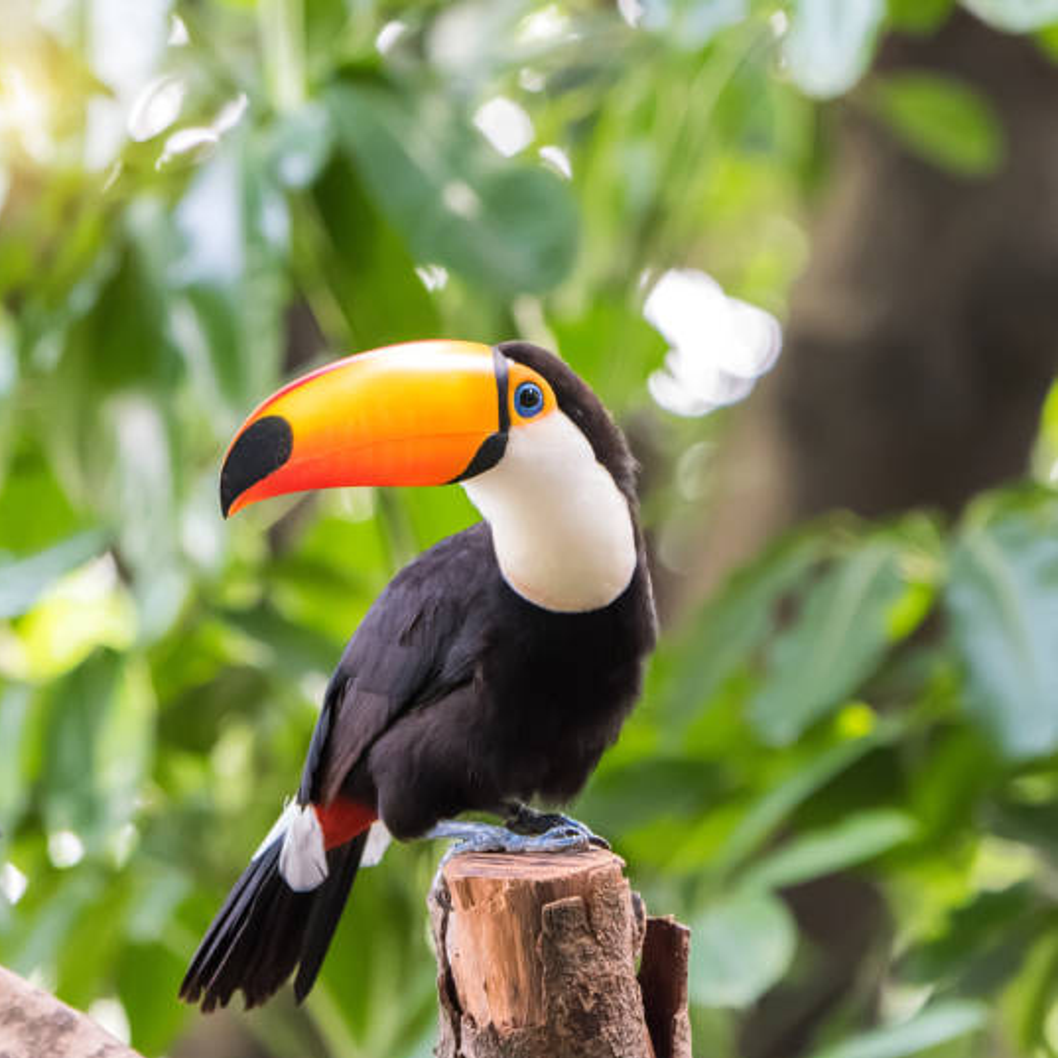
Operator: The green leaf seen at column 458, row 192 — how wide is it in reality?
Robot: 0.4 ft.
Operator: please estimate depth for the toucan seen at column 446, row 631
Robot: 5.1 ft.
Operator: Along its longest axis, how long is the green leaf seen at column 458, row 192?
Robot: 0.9 ft.
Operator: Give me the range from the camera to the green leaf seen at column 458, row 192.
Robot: 7.6 ft.
